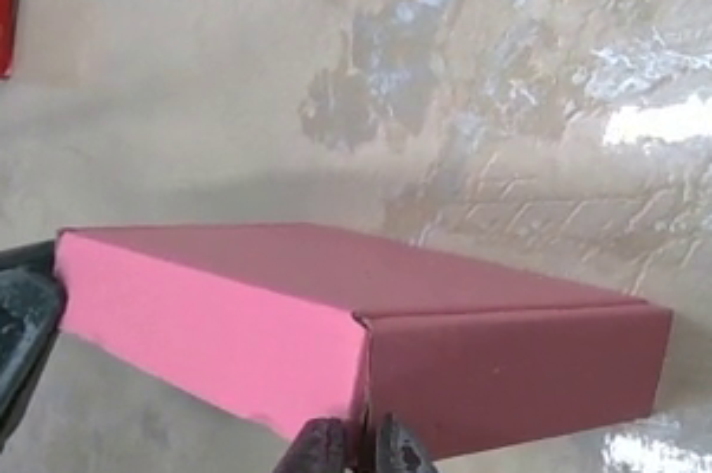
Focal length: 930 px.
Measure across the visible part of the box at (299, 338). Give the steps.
Real span ≈ 13.7 cm
Endpoints: (65, 284), (639, 416)
Span in the image = √((639 - 65)² + (416 - 284)²) = 589 px
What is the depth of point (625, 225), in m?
0.201
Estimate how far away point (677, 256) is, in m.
0.192
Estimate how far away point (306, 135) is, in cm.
28.9
